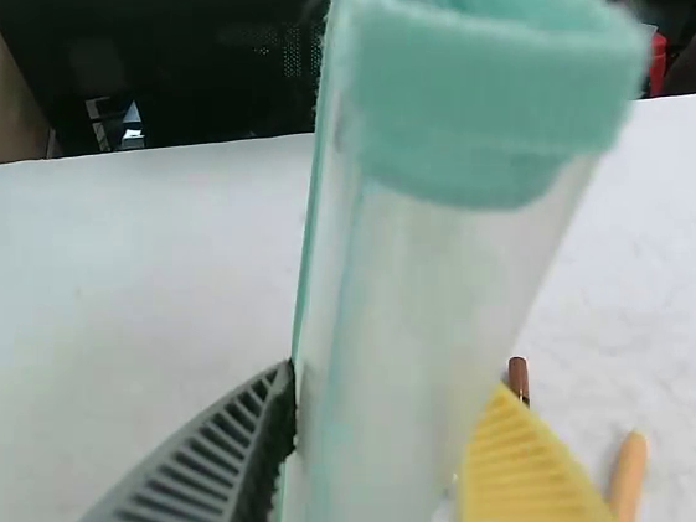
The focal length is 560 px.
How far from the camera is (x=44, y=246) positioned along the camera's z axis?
36.1cm

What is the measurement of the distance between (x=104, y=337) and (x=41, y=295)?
57mm

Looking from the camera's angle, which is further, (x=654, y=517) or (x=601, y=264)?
(x=601, y=264)

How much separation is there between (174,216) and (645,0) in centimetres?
178.1

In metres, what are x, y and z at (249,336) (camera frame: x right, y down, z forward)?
(-0.054, 0.042, 0.306)

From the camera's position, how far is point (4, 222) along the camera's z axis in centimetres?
37.8

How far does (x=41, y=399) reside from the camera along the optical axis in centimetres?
27.2

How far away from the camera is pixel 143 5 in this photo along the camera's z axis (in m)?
0.502

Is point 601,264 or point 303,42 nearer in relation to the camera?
point 601,264

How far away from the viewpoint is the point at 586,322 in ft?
1.043

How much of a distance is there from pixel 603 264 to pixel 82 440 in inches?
12.19

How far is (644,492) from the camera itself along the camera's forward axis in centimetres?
24.3

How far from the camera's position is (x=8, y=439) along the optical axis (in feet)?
0.838

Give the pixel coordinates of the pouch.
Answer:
(432, 278)

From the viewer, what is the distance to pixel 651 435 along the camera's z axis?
0.869ft

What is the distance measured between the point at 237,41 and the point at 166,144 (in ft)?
0.564

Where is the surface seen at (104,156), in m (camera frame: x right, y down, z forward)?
(-0.194, -0.083, 0.444)

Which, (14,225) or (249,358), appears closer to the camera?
(249,358)
